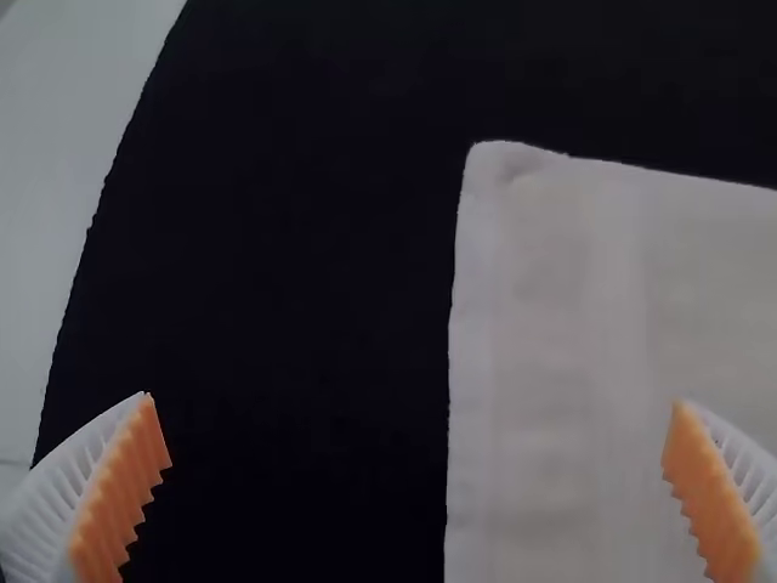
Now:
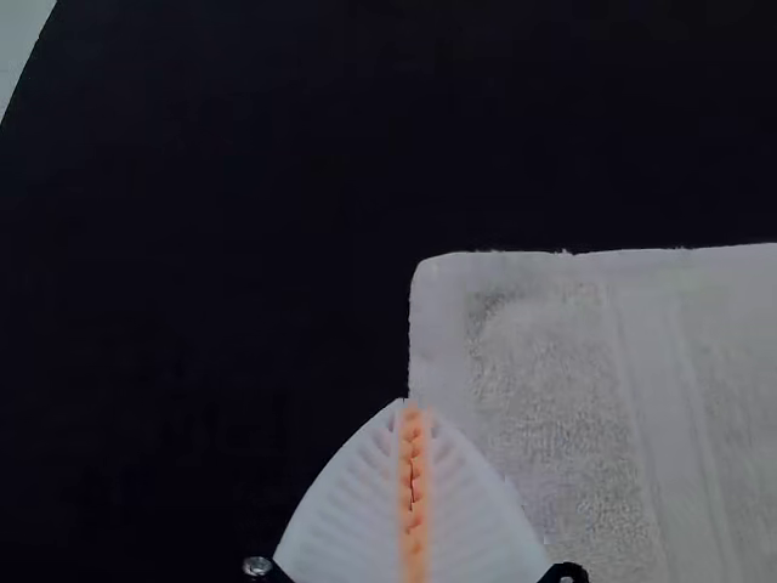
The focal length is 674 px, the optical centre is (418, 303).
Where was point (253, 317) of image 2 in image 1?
[369, 156]
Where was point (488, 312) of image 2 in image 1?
[515, 177]
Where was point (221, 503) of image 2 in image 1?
[330, 254]
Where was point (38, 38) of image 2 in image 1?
out of view
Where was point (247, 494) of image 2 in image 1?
[348, 251]
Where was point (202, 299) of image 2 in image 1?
[337, 142]
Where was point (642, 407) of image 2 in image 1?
[599, 247]
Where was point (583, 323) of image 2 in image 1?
[572, 195]
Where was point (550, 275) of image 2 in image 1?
[557, 165]
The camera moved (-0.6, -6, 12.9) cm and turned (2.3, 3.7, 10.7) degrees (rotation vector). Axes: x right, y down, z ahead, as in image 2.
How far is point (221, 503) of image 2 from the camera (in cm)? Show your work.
Match in image 1: (330, 254)
Lens distortion: too large to triangulate
Estimated depth ~ 18.3 cm
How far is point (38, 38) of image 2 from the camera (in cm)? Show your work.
Match in image 1: out of view, so can't triangulate
Estimated depth ~ 34.4 cm
